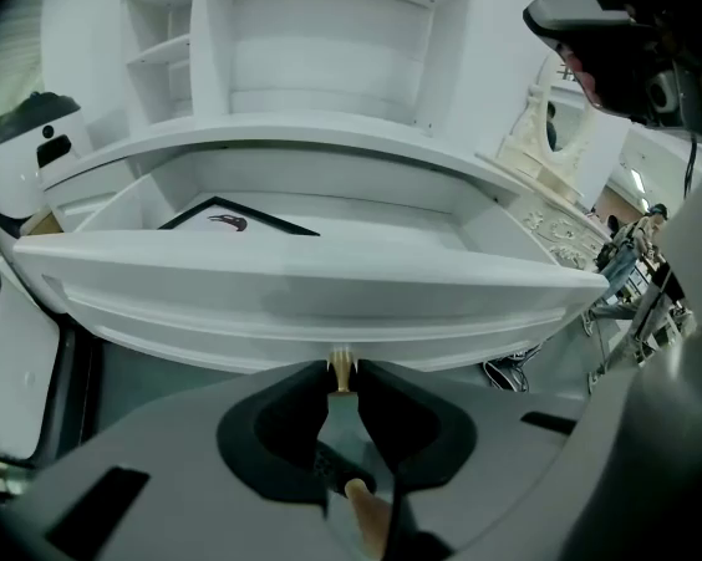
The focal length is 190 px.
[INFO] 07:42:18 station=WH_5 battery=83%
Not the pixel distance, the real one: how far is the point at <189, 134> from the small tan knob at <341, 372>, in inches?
approx. 11.1 in
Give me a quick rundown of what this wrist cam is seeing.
A gripper with dark fingertips is at the front of a white piece of furniture with an open drawer. A black-edged item with a dark red and black mark lies inside, and there are open shelves above. Off to the right there's an ornate cream piece with a mirror, and people in the background.
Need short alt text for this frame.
Robot gripper at a white drawer front
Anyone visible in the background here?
Yes, there are people off to the right.
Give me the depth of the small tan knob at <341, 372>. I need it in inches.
approx. 4.0 in
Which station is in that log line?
WH_5
